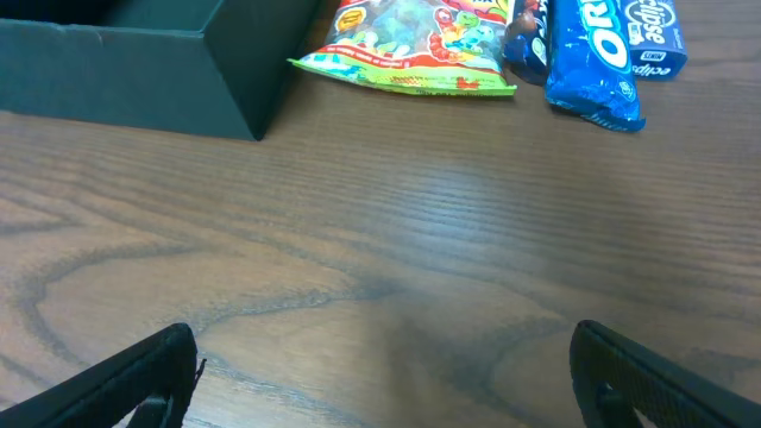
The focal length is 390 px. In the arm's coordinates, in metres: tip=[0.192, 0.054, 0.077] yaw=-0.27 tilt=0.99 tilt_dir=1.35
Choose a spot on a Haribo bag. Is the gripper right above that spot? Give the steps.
Haribo bag: at (410, 46)
Where the gripper would land: (392, 397)
Gap right in the picture ~ 0.017 m
Gap up in the picture ~ 0.211 m
Picture right, in the arm's axes = (cos(yaw), sin(yaw)) = (cos(-0.27), sin(-0.27)) = (0.964, -0.267)
Picture up, in the arm's axes = (-sin(yaw), cos(yaw)) = (0.267, 0.964)
Move = gap right * picture right + gap up * picture up = 0.017 * (0.964, -0.267) + 0.211 * (0.267, 0.964) = (0.073, 0.199) m
Goal = tip + move = (0.192, 0.054) + (0.073, 0.199) = (0.265, 0.253) m
Length of the move = sqrt(0.073**2 + 0.199**2) = 0.212 m
Lined up (within 0.02 m)? 0.212 >= 0.02, so no
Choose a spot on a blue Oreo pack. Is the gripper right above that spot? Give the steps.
Blue Oreo pack: at (590, 87)
Where the gripper would land: (392, 397)
Gap right in the picture ~ 0.117 m
Gap up in the picture ~ 0.156 m
Picture right, in the arm's axes = (cos(yaw), sin(yaw)) = (cos(-0.27), sin(-0.27)) = (0.964, -0.267)
Picture up, in the arm's axes = (-sin(yaw), cos(yaw)) = (0.267, 0.964)
Move = gap right * picture right + gap up * picture up = 0.117 * (0.964, -0.267) + 0.156 * (0.267, 0.964) = (0.154, 0.119) m
Goal = tip + move = (0.192, 0.054) + (0.154, 0.119) = (0.346, 0.173) m
Length of the move = sqrt(0.154**2 + 0.119**2) = 0.195 m
Lined up (within 0.02 m)? 0.195 >= 0.02, so no
